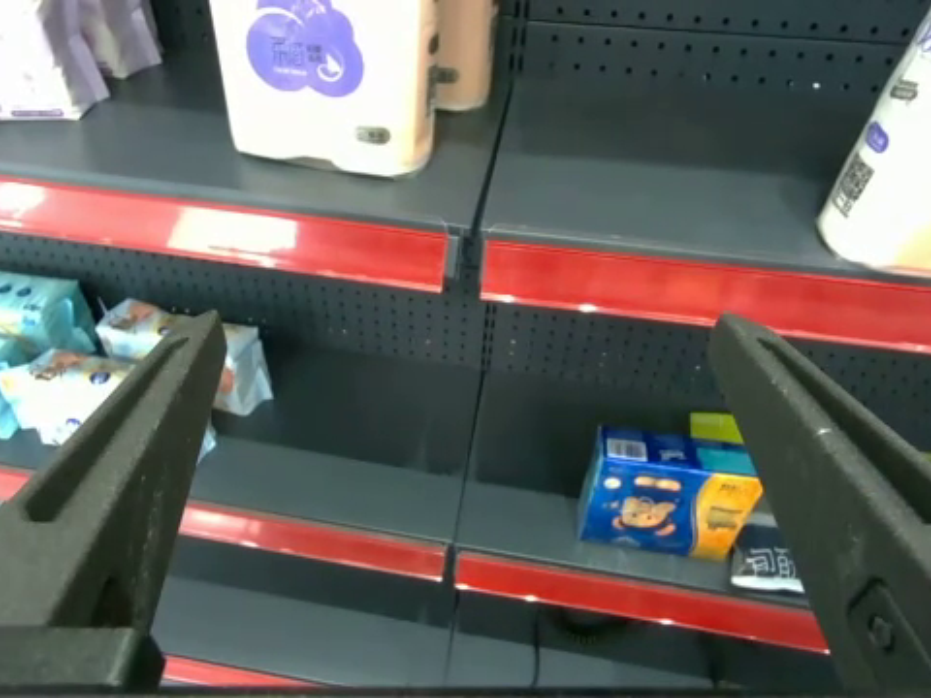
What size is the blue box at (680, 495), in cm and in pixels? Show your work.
Physical size: about 16.2 cm
Opposite edges: (586, 482), (755, 506)
Apparent size = sqrt((755 - 586)^2 + (506 - 482)^2) = 171 px
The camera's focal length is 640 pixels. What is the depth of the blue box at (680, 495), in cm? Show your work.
Depth = focal length * physical size / apparent size = 640 * 16.2 / 171 = 60.6 cm
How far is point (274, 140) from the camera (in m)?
0.458
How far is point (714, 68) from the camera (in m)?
0.575
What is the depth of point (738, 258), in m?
0.392
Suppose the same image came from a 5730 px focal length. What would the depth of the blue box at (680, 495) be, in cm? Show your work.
Depth = focal length * physical size / apparent size = 5730 * 16.2 / 171 = 542.8 cm
